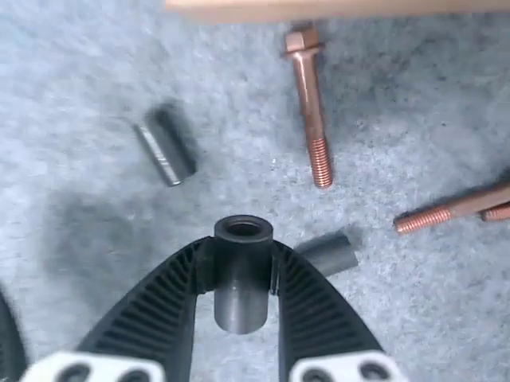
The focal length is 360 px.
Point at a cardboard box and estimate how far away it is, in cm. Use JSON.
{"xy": [211, 11], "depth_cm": 10.5}
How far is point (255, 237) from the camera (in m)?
0.113
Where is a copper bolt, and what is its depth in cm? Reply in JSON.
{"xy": [304, 45], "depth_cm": 15.1}
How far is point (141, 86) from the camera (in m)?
0.175
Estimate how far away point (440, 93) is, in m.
0.172
